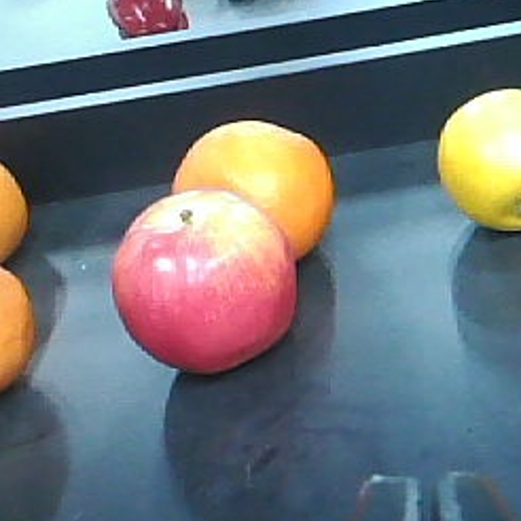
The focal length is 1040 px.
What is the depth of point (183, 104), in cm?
75.2
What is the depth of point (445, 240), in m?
0.657
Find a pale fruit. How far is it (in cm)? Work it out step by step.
Pixel: (505, 145)
Endpoints: (508, 90), (508, 229)
Span in pixels = 229 - 90 = 139 px
Physical span ≈ 8.3 cm
Depth = focal length · physical span / span in pixels = 1040 · 8.3 / 139 = 62.1 cm
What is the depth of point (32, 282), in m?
0.692
